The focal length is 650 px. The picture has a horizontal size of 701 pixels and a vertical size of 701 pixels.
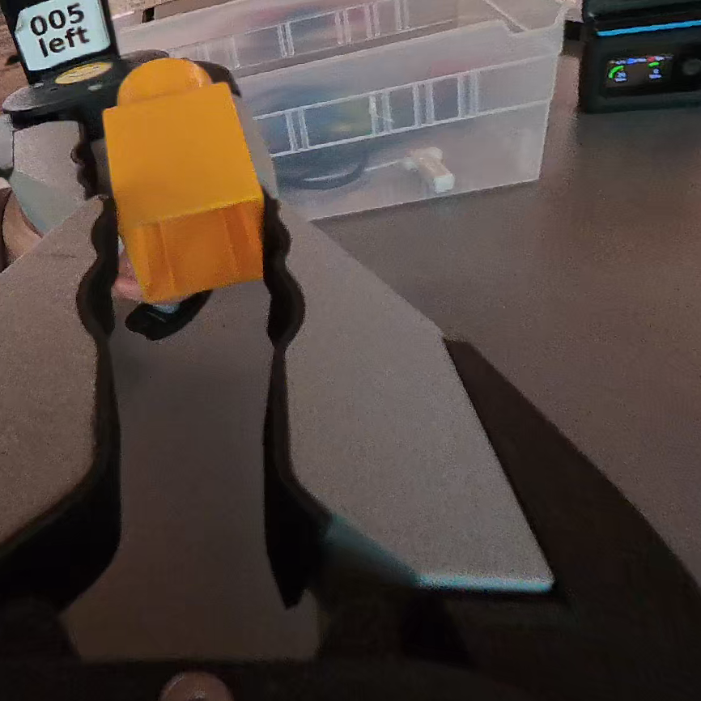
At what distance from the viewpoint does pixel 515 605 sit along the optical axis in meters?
0.071

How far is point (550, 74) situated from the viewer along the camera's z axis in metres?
0.362

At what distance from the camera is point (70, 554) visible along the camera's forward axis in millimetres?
68

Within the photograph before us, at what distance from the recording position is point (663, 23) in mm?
434

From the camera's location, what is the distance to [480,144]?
38.9 centimetres

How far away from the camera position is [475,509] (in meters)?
0.078

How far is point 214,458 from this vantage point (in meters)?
0.273

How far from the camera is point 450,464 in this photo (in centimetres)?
8.2
